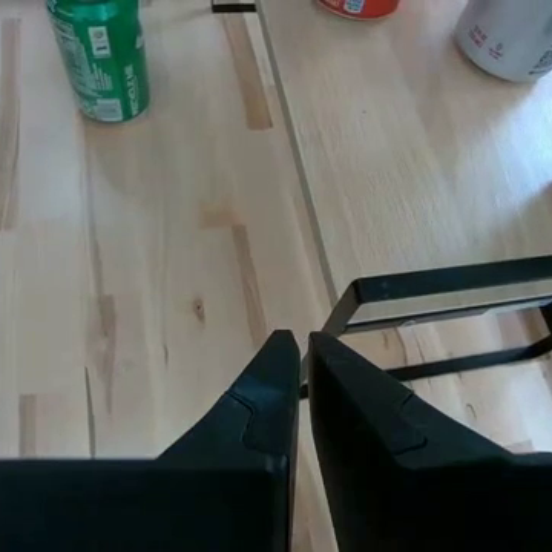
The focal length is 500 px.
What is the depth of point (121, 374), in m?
0.346
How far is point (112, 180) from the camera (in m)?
0.412
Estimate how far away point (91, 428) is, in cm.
32.8
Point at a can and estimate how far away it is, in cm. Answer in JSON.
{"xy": [95, 23], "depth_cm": 33.9}
